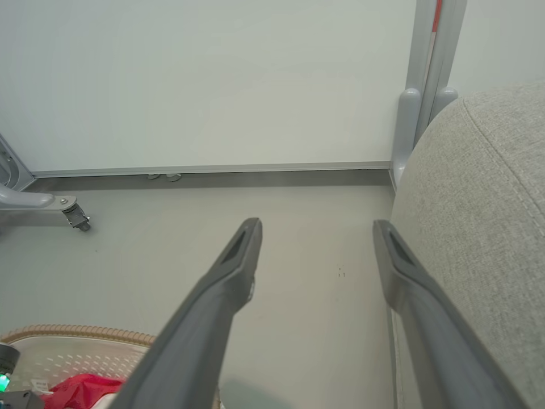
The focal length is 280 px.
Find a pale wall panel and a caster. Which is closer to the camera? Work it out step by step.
Pale wall panel: at (199, 86), depth ≈ 54.0 cm
Caster: at (75, 217), depth ≈ 60.2 cm
Compare the depths: 54.0 < 60.2
Closer to the camera: pale wall panel
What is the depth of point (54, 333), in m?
0.293
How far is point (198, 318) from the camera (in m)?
0.069
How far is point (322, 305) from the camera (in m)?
0.454
